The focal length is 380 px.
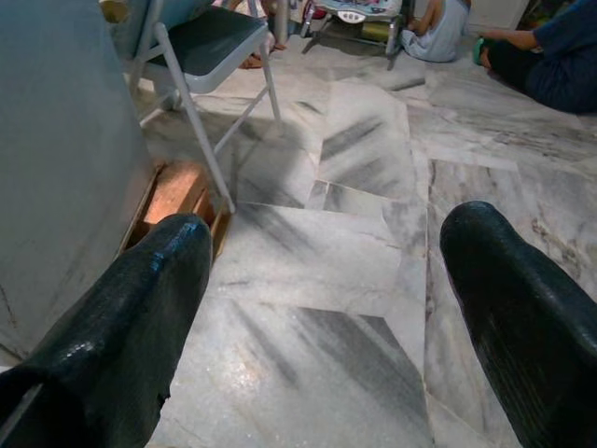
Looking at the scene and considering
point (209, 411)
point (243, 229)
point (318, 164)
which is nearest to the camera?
point (209, 411)

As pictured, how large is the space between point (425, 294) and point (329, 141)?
0.641 m

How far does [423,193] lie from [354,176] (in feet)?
0.727

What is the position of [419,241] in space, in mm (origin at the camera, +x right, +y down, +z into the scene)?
(335, 57, 1065)

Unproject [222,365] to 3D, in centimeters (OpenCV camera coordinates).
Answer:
(-16.3, 30.7, 80.7)

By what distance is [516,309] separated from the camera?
2.81 inches

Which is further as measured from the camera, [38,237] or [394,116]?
[394,116]

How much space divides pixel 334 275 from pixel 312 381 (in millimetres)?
270

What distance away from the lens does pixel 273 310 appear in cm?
90.1

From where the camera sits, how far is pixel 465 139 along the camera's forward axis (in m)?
1.400

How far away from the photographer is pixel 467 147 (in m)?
1.366

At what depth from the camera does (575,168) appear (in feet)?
4.355

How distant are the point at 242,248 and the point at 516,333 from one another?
962mm

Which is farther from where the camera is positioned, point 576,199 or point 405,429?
point 576,199

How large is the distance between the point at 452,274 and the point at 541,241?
1.188 metres

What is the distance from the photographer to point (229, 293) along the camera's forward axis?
0.923m

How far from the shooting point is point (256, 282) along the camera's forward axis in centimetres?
94.8

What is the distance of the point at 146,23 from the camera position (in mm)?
717

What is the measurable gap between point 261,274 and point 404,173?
60.4 cm

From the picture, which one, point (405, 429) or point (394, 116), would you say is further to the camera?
point (394, 116)

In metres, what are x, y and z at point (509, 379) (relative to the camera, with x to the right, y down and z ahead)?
(0.041, 0.031, 0.074)

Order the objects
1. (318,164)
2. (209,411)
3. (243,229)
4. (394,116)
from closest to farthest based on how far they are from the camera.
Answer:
(209,411), (243,229), (318,164), (394,116)

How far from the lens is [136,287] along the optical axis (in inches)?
2.61
